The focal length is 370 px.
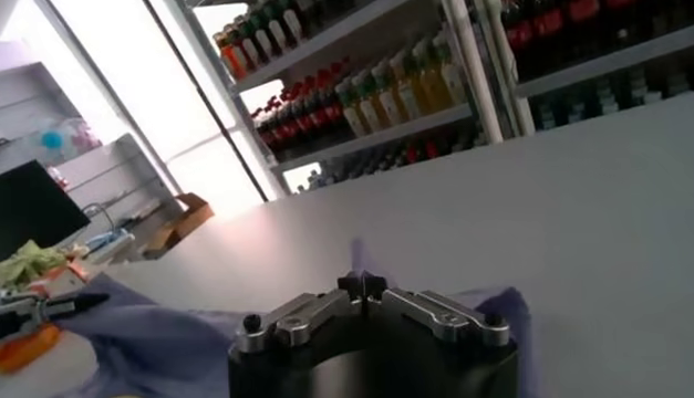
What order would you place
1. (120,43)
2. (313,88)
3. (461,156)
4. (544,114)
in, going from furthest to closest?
(120,43) > (313,88) > (544,114) > (461,156)

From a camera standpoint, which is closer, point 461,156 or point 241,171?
point 461,156

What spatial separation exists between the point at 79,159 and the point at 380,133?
114.89 inches

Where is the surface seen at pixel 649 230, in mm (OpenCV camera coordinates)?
(246, 26, 293)

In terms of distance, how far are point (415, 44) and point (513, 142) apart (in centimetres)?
67.4

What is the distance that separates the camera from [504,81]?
37.06 inches

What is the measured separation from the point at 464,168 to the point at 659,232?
27.4 cm

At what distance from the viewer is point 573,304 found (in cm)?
26.9

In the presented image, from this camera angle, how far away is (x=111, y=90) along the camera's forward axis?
295.7 centimetres

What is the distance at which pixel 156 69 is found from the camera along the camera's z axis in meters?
2.609

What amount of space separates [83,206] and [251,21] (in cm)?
257.7

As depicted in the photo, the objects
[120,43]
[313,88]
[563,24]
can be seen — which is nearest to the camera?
[563,24]

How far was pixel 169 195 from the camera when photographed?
3419 mm

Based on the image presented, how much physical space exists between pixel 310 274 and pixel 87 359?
42.2 centimetres

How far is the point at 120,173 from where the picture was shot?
3.180 metres

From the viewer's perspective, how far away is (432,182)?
0.548m

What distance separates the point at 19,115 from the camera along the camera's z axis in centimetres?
291.2

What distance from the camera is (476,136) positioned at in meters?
1.221

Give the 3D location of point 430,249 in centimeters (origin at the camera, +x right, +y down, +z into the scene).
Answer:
(9.4, 5.7, 41.3)

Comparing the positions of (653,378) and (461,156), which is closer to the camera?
(653,378)

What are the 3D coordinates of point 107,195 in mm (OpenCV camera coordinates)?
(-2028, -33, 3119)

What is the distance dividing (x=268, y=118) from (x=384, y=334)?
138.1 centimetres

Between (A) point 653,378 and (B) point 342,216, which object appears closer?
(A) point 653,378
